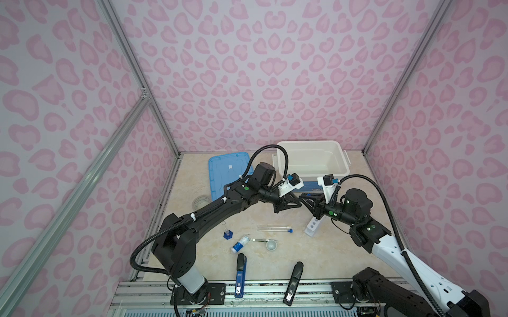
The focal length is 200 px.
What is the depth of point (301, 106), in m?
1.035
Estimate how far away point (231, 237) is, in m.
0.889
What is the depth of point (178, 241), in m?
0.436
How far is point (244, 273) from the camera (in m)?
0.792
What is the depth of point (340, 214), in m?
0.639
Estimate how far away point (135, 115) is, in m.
0.826
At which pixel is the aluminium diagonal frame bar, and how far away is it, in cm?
(137, 112), 84.0 cm
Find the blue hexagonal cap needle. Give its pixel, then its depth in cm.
(227, 234), 88.9 cm
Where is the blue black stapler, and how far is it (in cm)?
(241, 267), 76.7 cm
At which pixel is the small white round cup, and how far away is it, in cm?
(271, 245), 85.5 cm
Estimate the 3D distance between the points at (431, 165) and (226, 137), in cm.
99.1
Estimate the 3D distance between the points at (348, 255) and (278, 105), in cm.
78.0
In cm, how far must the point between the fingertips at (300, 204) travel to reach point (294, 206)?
2.7
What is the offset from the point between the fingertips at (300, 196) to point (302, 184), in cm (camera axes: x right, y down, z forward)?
-0.6, -4.8, -6.4
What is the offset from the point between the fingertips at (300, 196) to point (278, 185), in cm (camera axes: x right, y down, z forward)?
-9.0, -4.6, -8.3
